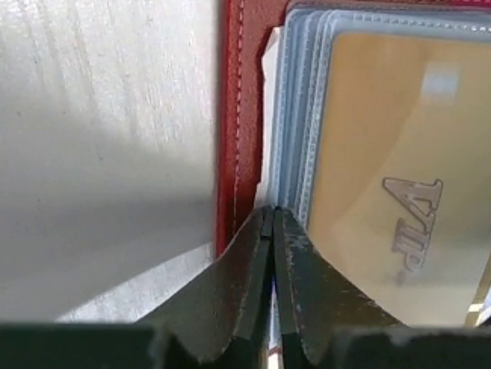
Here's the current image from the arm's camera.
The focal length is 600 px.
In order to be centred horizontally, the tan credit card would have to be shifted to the left.
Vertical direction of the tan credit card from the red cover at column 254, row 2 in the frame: down
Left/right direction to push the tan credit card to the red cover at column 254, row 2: left.
